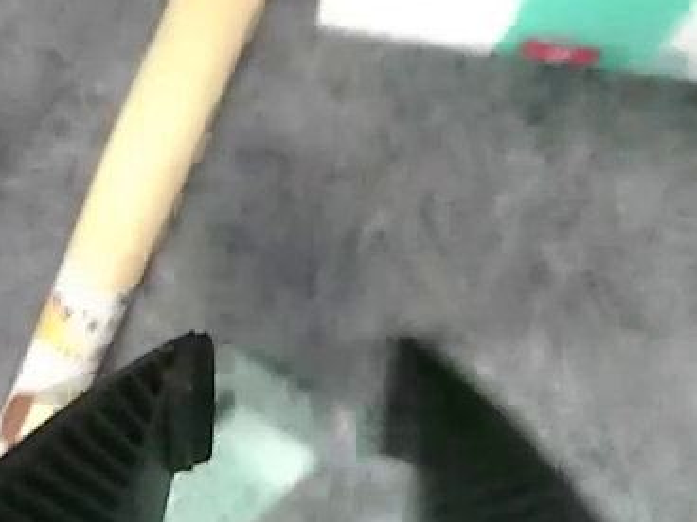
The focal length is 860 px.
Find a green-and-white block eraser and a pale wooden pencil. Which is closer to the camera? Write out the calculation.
Green-and-white block eraser: pixel (226, 494), depth ~ 14.5 cm
Pale wooden pencil: pixel (173, 91), depth ~ 11.4 cm
Depths: 11.4 < 14.5
Closer: pale wooden pencil
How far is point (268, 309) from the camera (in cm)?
13.4
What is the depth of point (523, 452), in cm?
10.3
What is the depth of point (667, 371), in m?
0.134
